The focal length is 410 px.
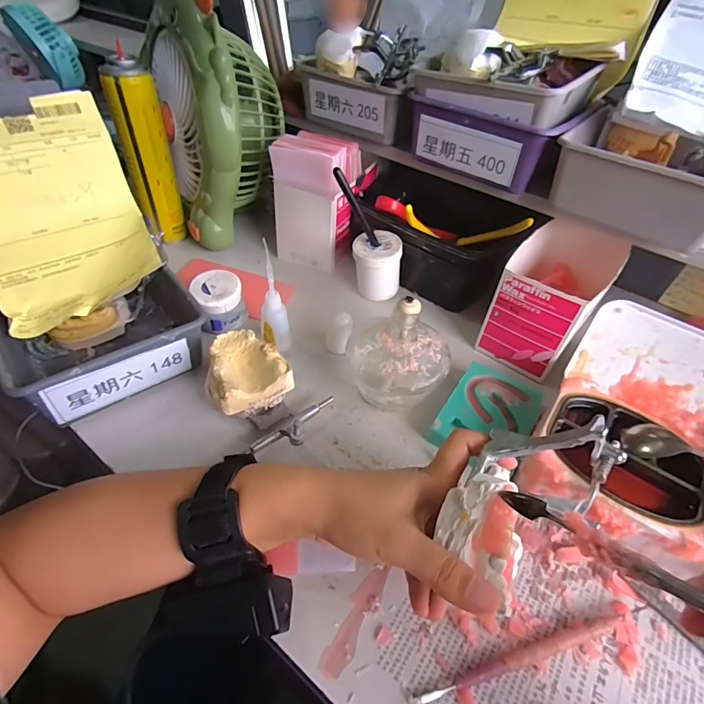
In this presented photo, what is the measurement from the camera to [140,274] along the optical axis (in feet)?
1.33

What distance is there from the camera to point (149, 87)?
48.1cm

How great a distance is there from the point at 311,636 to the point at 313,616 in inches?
0.44

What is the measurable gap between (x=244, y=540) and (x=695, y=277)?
1.975 ft

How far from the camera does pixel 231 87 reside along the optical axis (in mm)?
438

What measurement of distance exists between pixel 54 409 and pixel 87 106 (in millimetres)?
304

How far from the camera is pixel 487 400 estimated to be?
380mm

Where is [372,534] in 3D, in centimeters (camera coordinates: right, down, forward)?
(1.1, 9.8, 22.0)

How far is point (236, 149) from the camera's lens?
1.542 feet

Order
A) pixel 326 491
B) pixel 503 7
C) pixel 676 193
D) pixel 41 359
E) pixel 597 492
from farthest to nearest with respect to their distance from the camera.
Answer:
pixel 503 7 → pixel 41 359 → pixel 676 193 → pixel 597 492 → pixel 326 491

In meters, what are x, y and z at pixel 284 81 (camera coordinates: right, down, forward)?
(-0.100, -0.397, 0.604)

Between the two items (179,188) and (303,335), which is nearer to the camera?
(303,335)

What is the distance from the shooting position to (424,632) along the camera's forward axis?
267 mm

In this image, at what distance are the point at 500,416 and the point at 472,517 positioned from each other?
16.9 centimetres

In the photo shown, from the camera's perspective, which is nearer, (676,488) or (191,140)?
(676,488)

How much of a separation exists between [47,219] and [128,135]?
155 millimetres

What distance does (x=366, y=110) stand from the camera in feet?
1.63

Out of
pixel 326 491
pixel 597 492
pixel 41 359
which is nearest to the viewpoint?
pixel 326 491

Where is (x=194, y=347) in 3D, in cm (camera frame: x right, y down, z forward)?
(-15.0, -0.4, 39.1)

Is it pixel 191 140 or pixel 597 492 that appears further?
pixel 191 140

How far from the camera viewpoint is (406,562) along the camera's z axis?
0.21m

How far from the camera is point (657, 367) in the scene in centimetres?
38.3
